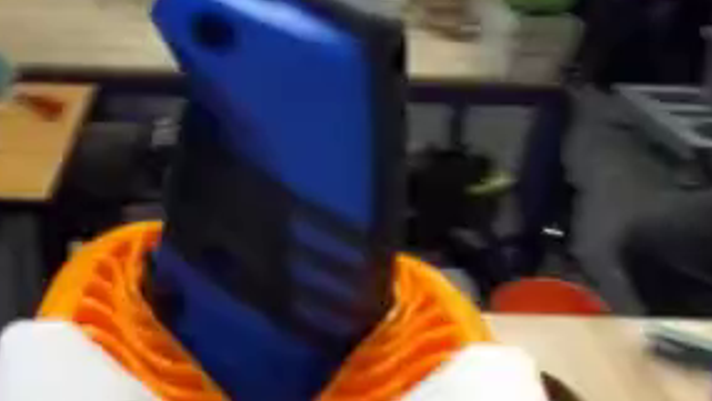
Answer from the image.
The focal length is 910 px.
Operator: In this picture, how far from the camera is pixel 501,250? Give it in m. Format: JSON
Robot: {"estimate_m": 2.686}
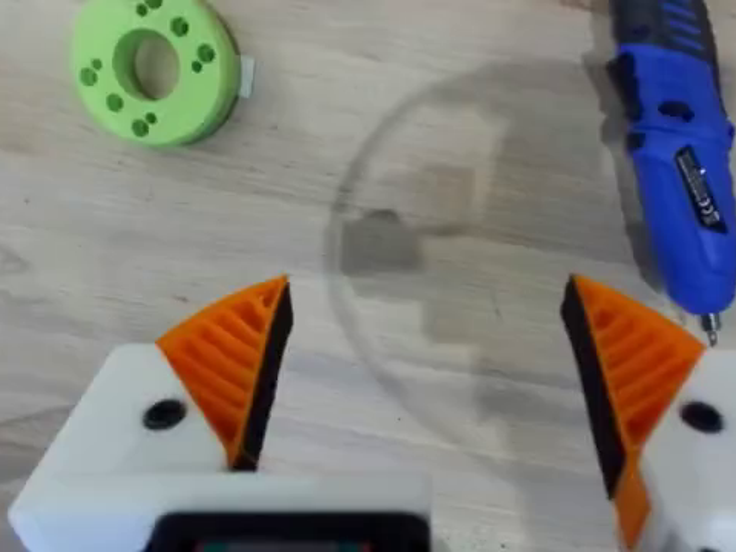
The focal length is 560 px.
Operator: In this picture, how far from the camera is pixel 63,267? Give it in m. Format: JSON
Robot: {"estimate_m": 0.381}
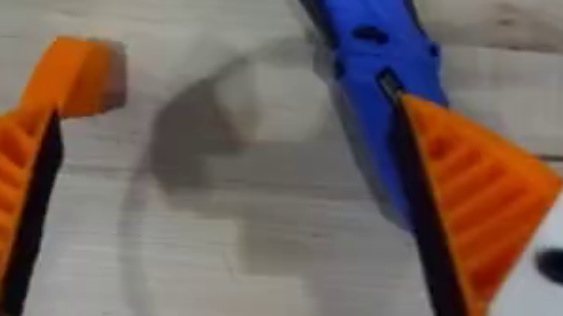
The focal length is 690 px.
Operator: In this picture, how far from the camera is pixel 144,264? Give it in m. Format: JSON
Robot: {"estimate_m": 0.394}
